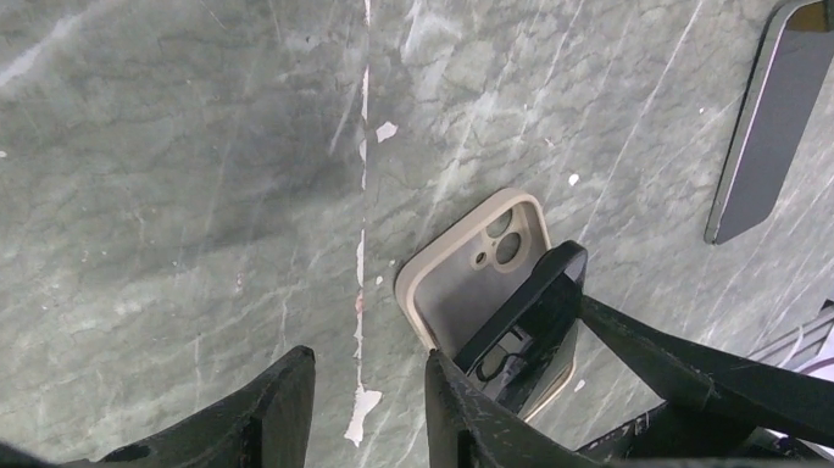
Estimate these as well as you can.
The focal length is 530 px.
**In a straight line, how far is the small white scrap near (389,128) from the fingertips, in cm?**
8.7

